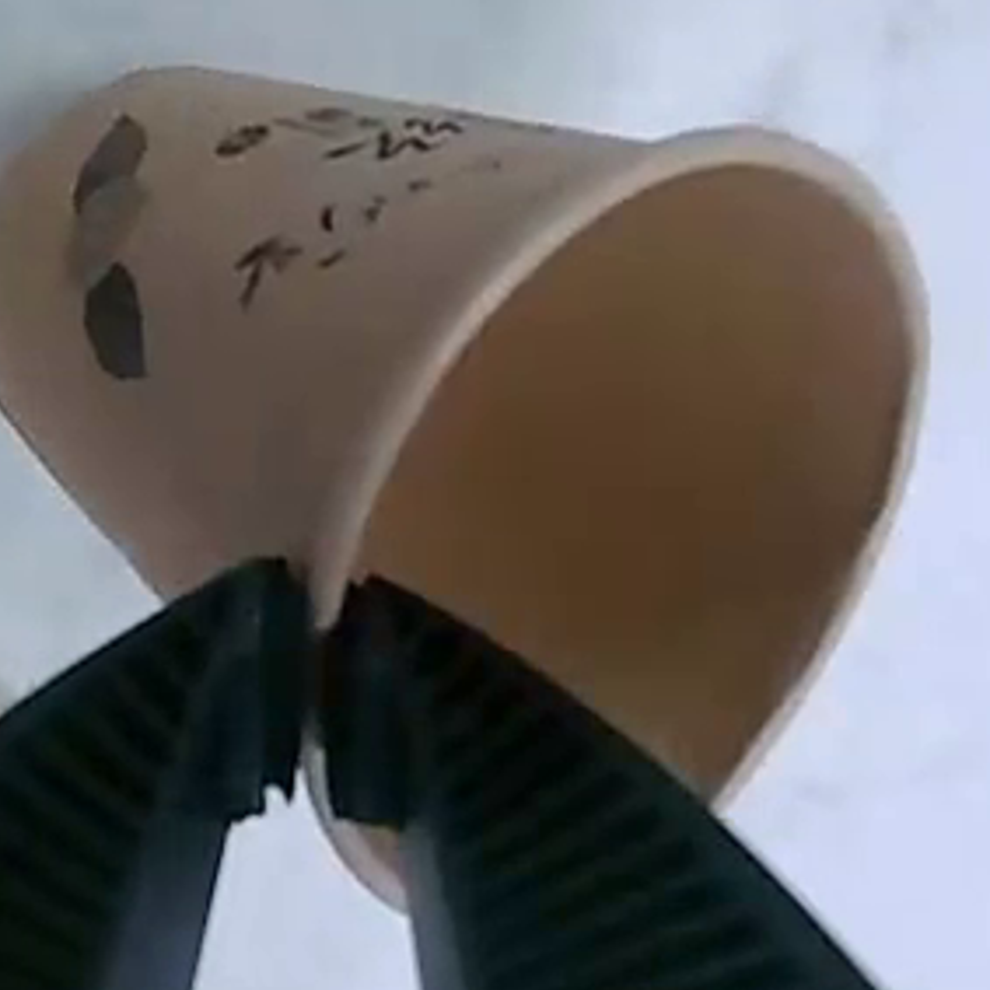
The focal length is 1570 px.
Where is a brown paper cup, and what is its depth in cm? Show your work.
Pixel: (568, 383)
Endpoints: (1, 186), (884, 520)
Span in pixels = sqrt((884 - 1)^2 + (520 - 186)^2) = 944 px
Real span ≈ 11.7 cm
Distance = focal length * real span / span in pixels = 1570 * 11.7 / 944 = 19.5 cm
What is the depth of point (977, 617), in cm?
24.1
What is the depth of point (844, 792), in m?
0.252
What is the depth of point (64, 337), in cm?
18.1
